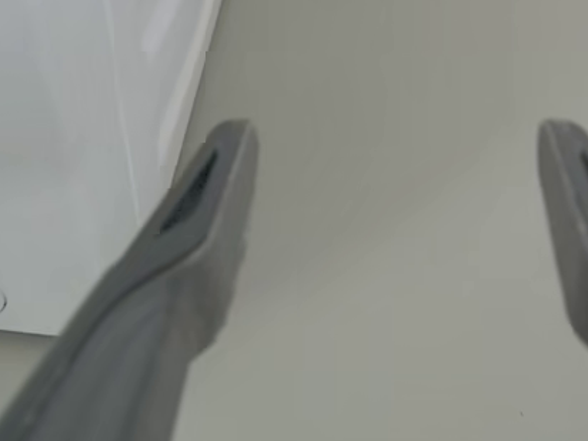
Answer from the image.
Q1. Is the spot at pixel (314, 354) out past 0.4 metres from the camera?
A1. yes

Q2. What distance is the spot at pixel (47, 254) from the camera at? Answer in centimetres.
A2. ~36.5 centimetres

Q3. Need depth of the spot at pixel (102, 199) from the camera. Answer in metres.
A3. ~0.341 metres

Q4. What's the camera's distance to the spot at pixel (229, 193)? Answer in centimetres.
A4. ~9.9 centimetres

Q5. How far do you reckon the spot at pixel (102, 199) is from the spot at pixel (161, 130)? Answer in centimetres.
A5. ~13.9 centimetres

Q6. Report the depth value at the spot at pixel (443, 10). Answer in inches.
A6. ~26.9 inches

